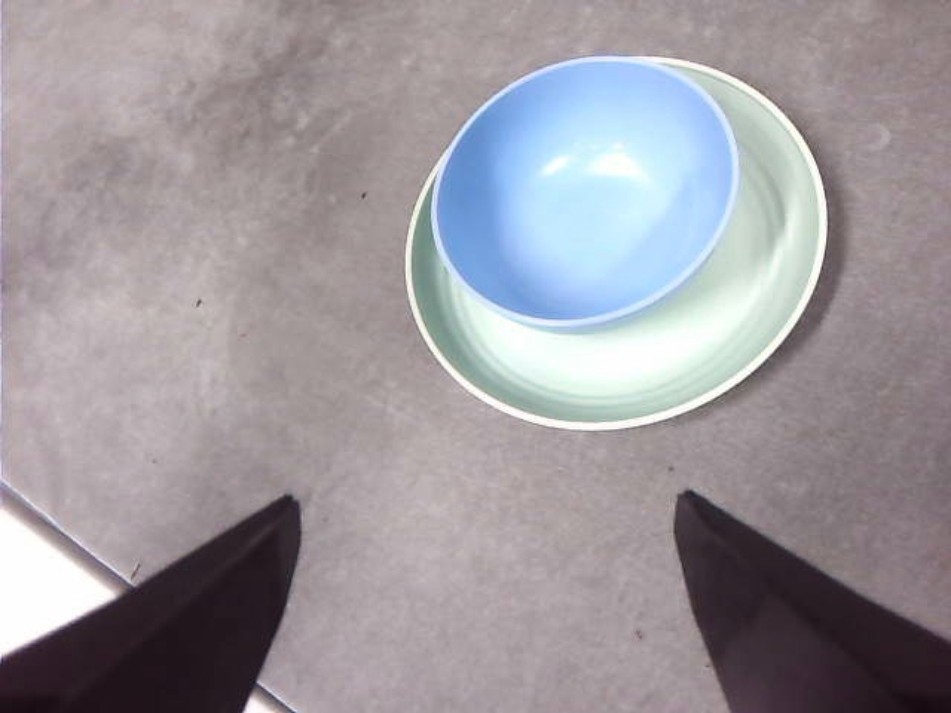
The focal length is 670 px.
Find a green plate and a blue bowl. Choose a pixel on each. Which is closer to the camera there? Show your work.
Green plate: pixel (648, 367), depth ≈ 31.7 cm
Blue bowl: pixel (586, 189), depth ≈ 36.4 cm
Compare the depths: 31.7 < 36.4
Closer to the camera: green plate
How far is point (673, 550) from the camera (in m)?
0.29
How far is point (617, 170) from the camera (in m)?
0.36
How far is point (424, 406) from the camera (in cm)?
35.0
